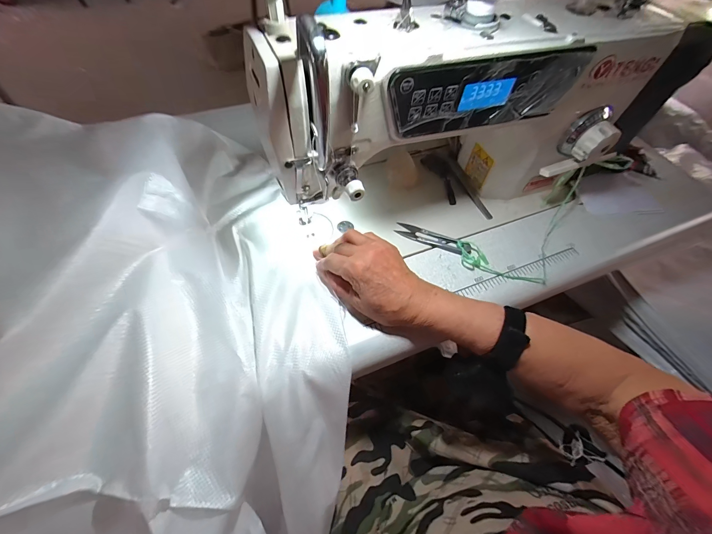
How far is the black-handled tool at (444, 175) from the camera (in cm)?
47.8
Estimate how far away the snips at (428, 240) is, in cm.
41.3
